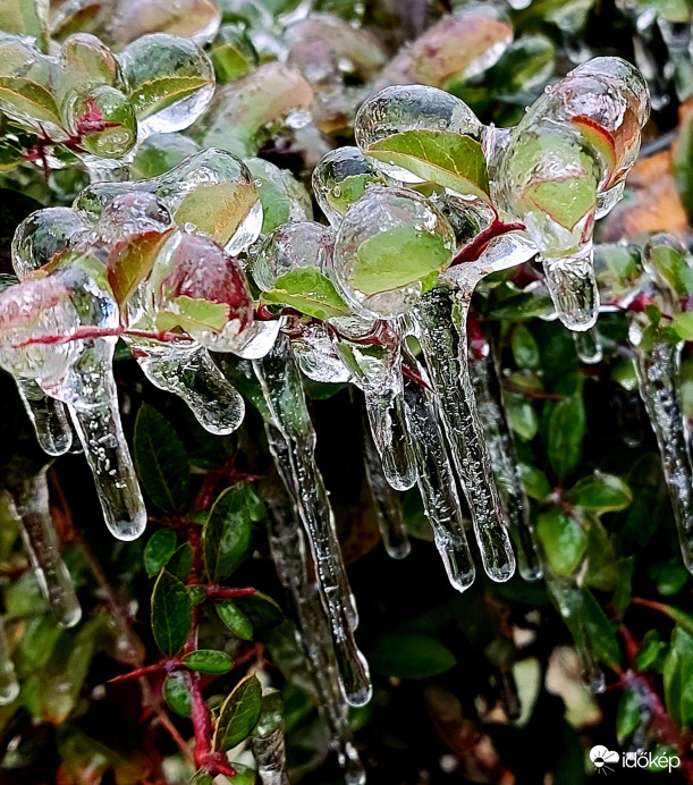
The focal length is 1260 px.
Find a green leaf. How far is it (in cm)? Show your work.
Position in the image: (438, 159)
Edge pixels: (375, 142), (488, 175)
Apparent span = sqrt((488 - 375)^2 + (175 - 142)^2) = 118 px
Physical span ≈ 2.3 cm
Distance from the camera = focal length * physical span / apparent span = 1260 * 2.3 / 118 = 24.6 cm
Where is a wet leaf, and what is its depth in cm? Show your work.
Position in the image: (170, 614)
Edge pixels: (169, 573), (171, 656)
Apparent span = sqrt((171 - 169)^2 + (656 - 573)^2) = 83 px
Physical span ≈ 2.0 cm
Distance from the camera = focal length * physical span / apparent span = 1260 * 2.0 / 83 = 30.4 cm
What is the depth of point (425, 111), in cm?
24.9
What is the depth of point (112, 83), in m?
0.28
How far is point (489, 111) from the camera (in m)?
0.40
